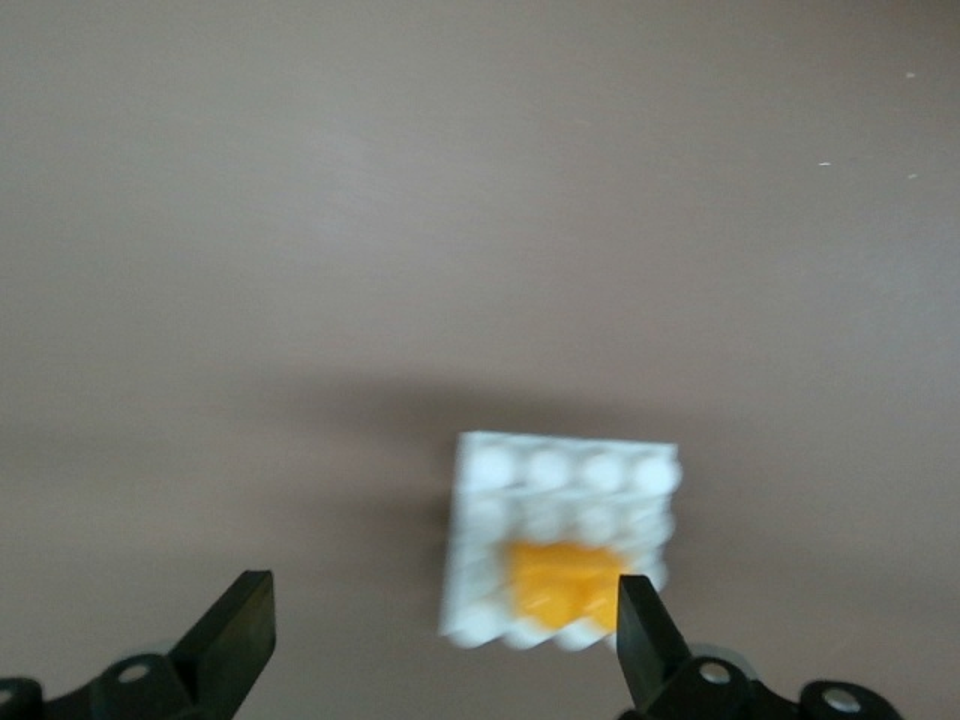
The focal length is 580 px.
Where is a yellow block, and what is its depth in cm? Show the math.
Pixel: (563, 581)
Edges: (562, 627), (567, 541)
Size in pixels = √((567 - 562)² + (627 - 541)²) = 86 px
Real size ≈ 4.7 cm
Depth = focal length × real size / size in pixels = 580 × 4.7 / 86 = 31.7 cm
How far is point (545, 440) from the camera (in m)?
0.351
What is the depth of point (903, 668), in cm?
40.9
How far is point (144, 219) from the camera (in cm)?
31.5
